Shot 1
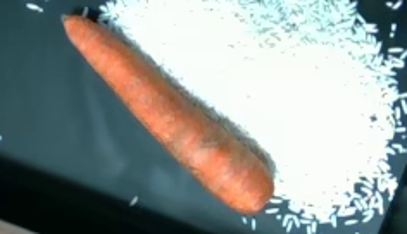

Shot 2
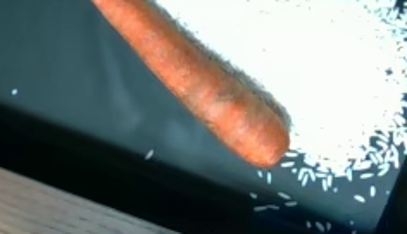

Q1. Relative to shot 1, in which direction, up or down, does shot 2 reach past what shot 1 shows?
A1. down

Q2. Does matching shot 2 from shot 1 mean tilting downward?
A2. yes

